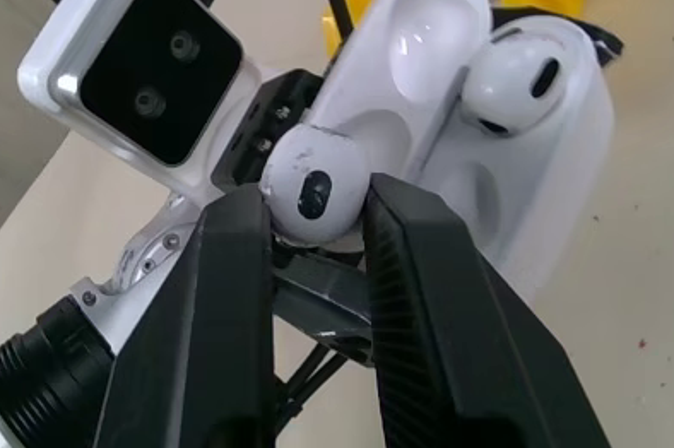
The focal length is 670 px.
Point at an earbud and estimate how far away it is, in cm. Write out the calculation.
Location: (313, 183)
Edges: (295, 242), (332, 131)
Size in pixels = sqrt((332 - 295)^2 + (242 - 131)^2) = 117 px
Actual size ≈ 1.7 cm
Depth = focal length * actual size / size in pixels = 670 * 1.7 / 117 = 9.7 cm
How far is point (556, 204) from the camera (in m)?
0.117
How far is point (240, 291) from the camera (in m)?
0.069
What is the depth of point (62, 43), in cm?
17.7
